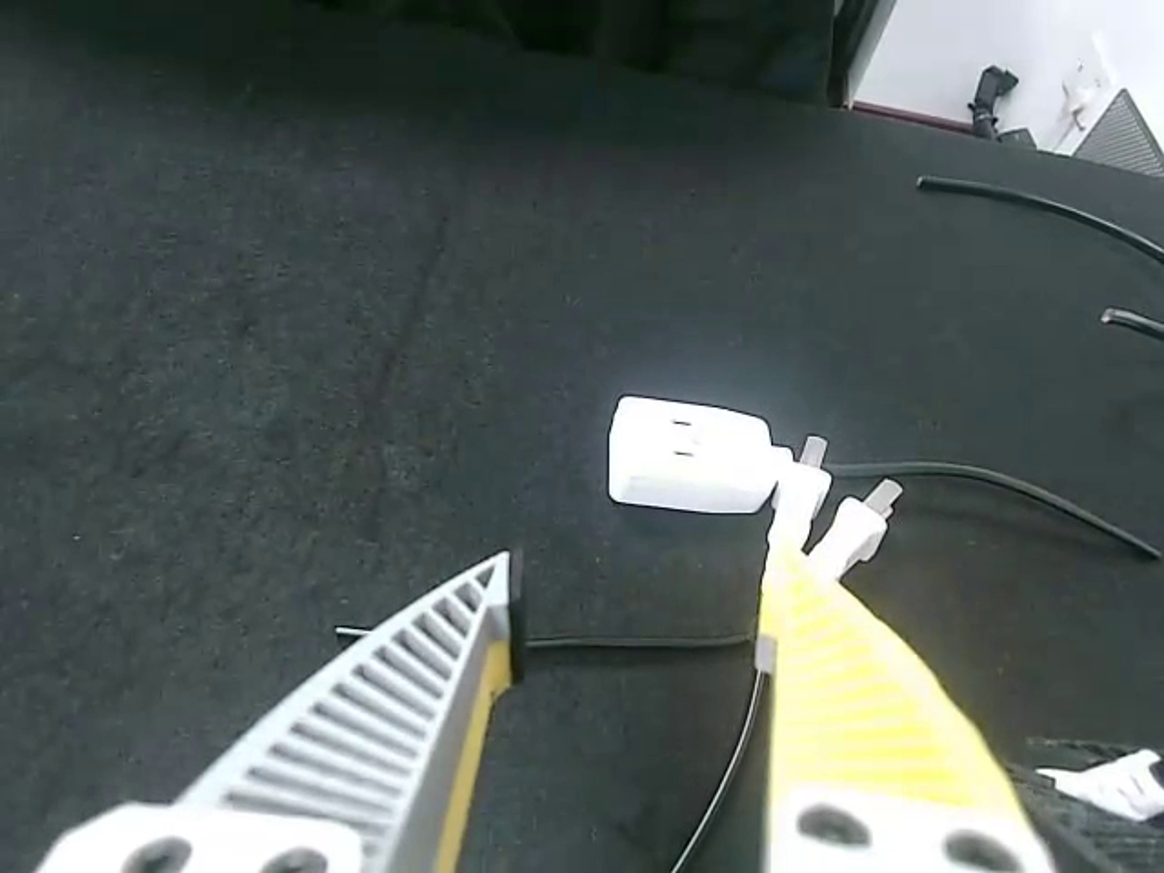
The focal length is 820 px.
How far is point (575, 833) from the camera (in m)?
0.200
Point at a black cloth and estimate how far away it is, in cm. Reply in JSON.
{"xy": [341, 277], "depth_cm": 29.7}
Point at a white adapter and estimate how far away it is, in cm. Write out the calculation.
Location: (681, 455)
Edges: (610, 448), (781, 467)
Apparent size = sqrt((781 - 610)**2 + (467 - 448)**2) = 172 px
True size ~ 5.3 cm
Depth = focal length * true size / apparent size = 820 * 5.3 / 172 = 25.3 cm
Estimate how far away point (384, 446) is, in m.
0.257
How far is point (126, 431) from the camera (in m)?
0.249
